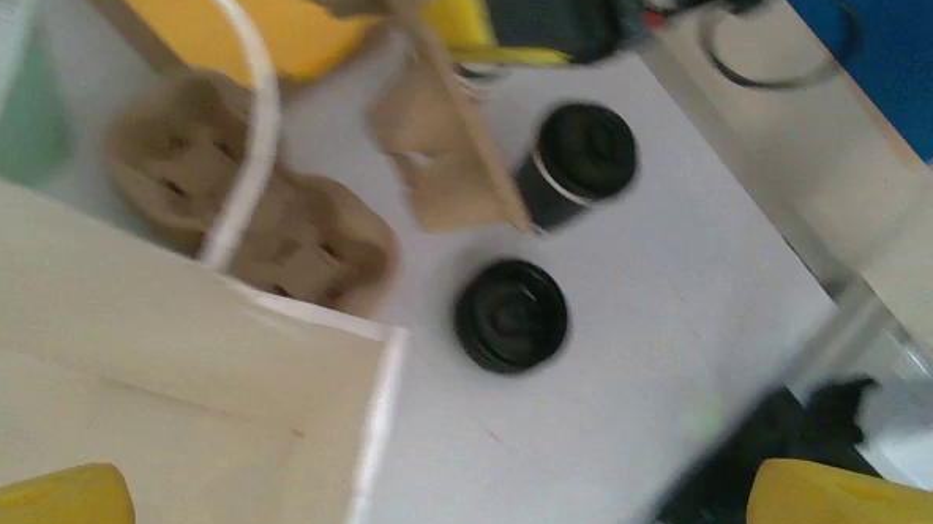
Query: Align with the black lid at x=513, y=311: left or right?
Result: right
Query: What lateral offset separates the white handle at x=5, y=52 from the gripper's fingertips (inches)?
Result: left by 9 inches
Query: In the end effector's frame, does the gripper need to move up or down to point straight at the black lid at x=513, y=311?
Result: down
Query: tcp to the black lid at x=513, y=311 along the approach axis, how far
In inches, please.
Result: 14 inches
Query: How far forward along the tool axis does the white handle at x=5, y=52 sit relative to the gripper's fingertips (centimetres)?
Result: 28 centimetres
